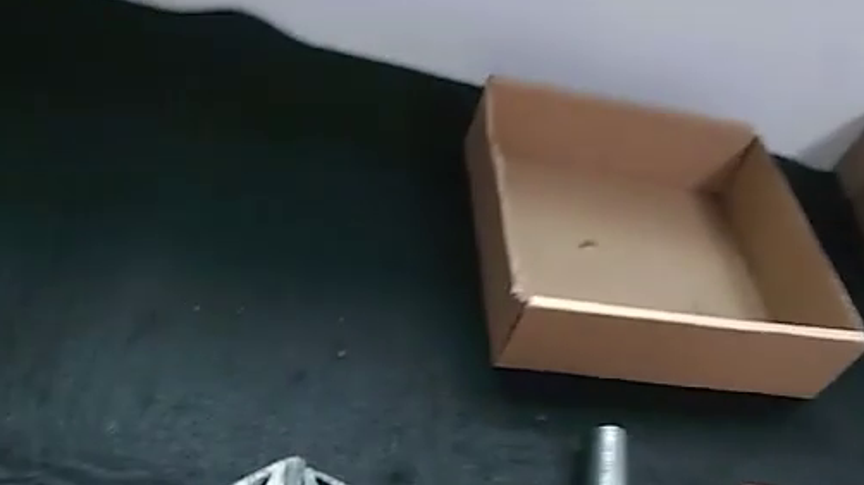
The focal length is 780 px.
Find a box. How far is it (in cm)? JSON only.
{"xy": [670, 341], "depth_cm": 30.4}
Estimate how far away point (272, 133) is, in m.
0.36
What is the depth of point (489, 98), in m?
0.38
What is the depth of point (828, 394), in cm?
33.7
